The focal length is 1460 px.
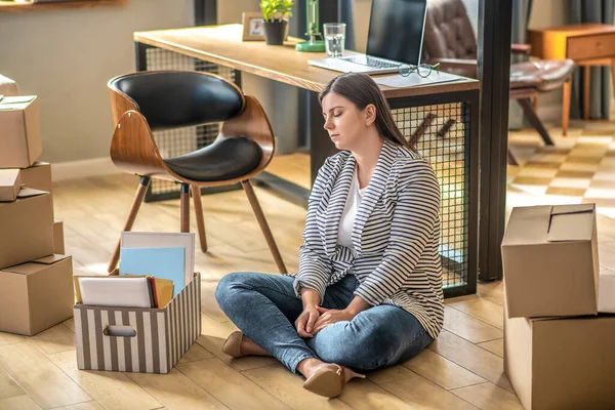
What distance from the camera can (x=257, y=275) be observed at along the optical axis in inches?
163

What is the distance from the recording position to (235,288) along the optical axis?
404 centimetres

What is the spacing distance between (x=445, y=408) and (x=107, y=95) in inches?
158

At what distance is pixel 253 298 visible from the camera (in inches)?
157

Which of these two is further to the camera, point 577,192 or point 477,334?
point 577,192

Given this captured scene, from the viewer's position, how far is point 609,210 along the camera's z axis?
618cm

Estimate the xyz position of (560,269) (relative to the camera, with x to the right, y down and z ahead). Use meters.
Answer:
(0.58, 0.15, 3.35)

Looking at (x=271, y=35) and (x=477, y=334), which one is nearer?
(x=477, y=334)

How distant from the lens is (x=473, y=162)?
461cm

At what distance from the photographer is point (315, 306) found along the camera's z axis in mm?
3920

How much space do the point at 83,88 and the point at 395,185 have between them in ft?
11.6

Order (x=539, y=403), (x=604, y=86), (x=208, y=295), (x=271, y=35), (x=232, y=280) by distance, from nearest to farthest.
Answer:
(x=539, y=403)
(x=232, y=280)
(x=208, y=295)
(x=271, y=35)
(x=604, y=86)

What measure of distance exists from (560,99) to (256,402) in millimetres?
5717

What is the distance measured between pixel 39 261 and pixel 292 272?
3.47 feet

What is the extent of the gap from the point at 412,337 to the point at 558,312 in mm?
605

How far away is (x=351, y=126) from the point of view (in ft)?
12.9

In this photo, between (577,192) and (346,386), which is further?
(577,192)

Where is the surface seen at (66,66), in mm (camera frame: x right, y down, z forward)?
(-1164, -670, 7042)

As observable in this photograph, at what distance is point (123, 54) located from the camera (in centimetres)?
721

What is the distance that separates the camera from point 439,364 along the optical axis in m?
3.98

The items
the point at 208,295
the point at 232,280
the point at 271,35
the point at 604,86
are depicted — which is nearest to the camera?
the point at 232,280

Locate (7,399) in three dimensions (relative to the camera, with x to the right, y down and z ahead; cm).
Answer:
(-77, 50, 373)

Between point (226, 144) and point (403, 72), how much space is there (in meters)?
0.94
